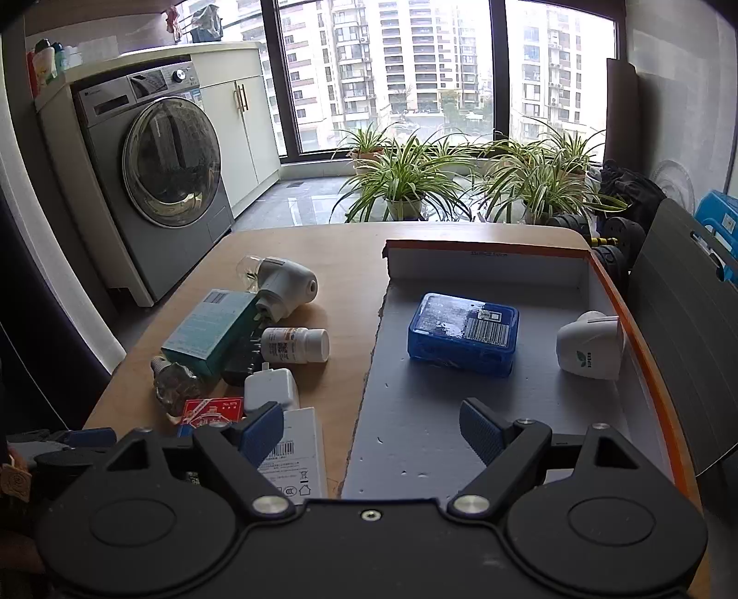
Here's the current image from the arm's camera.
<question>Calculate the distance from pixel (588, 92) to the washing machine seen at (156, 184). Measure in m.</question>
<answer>1.983</answer>
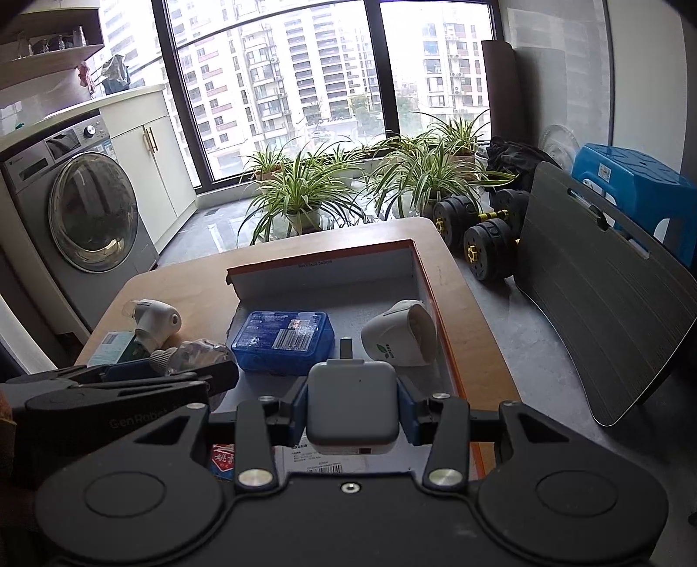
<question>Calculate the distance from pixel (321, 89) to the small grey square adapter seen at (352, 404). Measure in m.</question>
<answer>1.836</answer>
